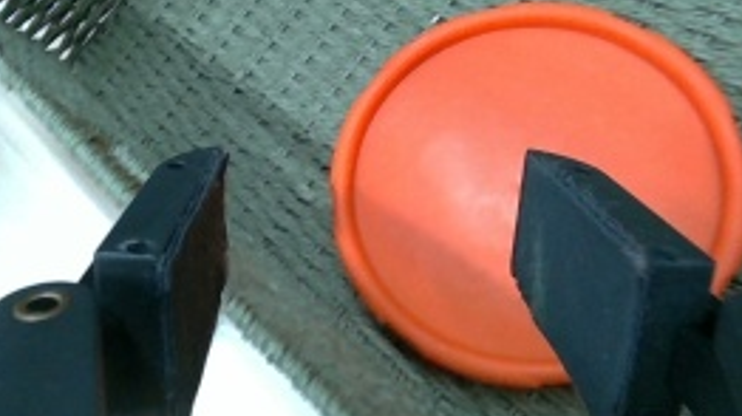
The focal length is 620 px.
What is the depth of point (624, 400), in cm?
7.2
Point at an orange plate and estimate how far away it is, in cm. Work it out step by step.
Position in the image: (548, 77)
Endpoints: (359, 287), (711, 81)
Span in pixels = √((711 - 359)² + (287 - 81)²) = 408 px
Actual span ≈ 14.8 cm
Depth = focal length × actual span / span in pixels = 620 × 14.8 / 408 = 22.5 cm
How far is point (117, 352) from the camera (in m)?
0.070
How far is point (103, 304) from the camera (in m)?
0.069
